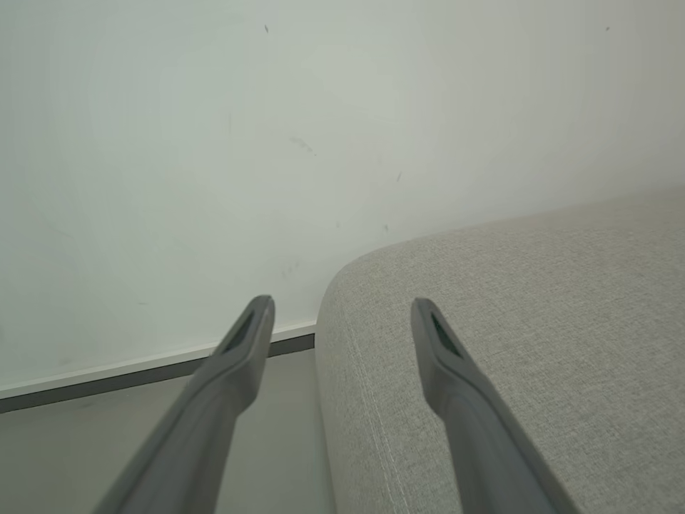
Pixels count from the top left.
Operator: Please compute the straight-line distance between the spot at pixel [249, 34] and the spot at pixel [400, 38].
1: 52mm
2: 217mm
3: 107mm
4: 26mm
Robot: 2: 217mm
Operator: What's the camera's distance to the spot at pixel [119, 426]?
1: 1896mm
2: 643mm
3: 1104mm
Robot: 2: 643mm
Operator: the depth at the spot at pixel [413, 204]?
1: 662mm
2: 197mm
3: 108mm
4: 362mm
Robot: 1: 662mm
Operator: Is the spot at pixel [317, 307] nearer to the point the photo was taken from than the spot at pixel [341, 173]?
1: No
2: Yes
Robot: 1: No
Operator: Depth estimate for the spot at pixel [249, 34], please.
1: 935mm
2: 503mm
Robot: 2: 503mm
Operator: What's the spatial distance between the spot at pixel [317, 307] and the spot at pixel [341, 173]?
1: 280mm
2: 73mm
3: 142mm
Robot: 1: 280mm
